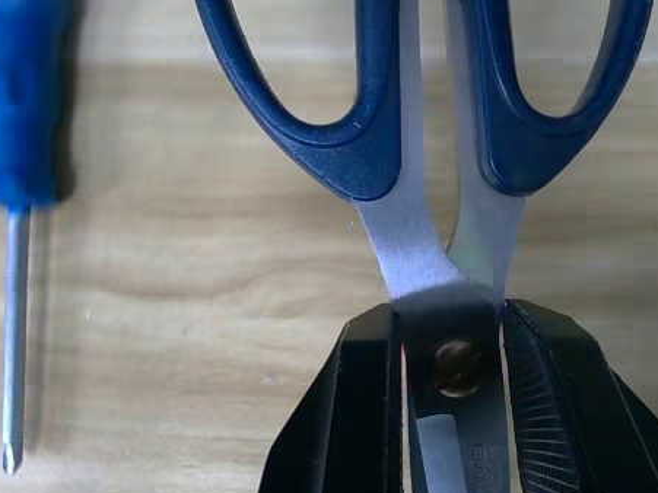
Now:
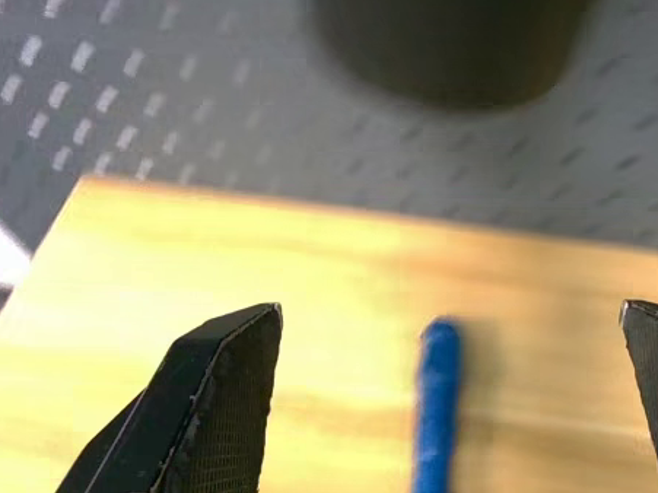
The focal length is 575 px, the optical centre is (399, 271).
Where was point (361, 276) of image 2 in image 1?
out of view
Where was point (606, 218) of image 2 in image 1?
out of view
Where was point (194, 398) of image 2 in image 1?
on the gripper
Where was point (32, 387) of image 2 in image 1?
out of view
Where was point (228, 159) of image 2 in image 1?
out of view
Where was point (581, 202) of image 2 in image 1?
out of view
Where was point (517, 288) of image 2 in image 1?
out of view
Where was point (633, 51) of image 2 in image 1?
out of view
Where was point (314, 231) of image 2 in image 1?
out of view
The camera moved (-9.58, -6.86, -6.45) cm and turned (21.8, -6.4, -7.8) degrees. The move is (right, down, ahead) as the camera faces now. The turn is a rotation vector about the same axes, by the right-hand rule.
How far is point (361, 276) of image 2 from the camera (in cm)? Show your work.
Match in image 1: out of view, so can't triangulate
Depth ≈ 29.5 cm
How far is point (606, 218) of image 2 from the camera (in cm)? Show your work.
Match in image 1: out of view, so can't triangulate
Depth ≈ 28.6 cm
